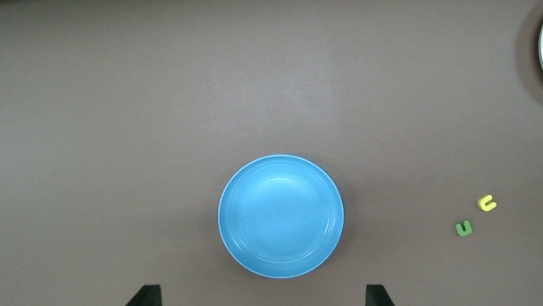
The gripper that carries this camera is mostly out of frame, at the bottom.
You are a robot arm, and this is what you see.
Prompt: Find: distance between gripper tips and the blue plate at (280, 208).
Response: 400 millimetres

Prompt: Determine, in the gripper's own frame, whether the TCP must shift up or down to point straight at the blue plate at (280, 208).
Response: down

